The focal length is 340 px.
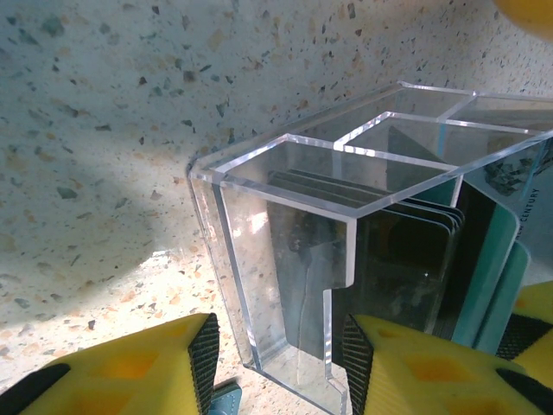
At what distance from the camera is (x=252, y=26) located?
0.089 metres

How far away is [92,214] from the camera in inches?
3.32

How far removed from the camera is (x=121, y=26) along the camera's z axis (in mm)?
71

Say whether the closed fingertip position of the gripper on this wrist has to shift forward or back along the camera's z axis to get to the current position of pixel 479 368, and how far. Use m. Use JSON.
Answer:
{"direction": "back", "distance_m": 0.032}

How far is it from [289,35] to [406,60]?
0.061 metres

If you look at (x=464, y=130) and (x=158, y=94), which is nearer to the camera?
(x=158, y=94)

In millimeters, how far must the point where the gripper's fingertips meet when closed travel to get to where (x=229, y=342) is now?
57

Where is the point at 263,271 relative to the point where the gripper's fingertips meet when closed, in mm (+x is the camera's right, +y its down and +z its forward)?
(-5, -12, 21)

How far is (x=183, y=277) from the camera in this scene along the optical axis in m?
0.111

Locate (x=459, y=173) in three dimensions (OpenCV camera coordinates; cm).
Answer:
(4.6, -0.8, 8.3)

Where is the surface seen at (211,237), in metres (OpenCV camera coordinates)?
(-0.021, 0.010, 0.107)

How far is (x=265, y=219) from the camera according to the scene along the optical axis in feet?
0.345

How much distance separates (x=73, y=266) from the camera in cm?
8.7

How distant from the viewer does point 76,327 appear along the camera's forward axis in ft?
0.311

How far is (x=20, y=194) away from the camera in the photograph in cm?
7.3

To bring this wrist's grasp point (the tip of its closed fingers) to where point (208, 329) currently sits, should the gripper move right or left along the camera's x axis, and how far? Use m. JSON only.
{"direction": "left", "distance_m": 0.018}

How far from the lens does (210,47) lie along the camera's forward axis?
0.277 ft

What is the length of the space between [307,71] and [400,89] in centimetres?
5.1

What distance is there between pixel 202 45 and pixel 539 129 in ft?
0.339

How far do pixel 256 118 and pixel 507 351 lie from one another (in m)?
0.105

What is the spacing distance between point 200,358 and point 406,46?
0.426 feet

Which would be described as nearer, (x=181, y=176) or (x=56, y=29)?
(x=56, y=29)

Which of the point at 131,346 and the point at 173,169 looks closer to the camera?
the point at 131,346

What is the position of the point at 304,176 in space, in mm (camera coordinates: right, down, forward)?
(7, -8, 89)
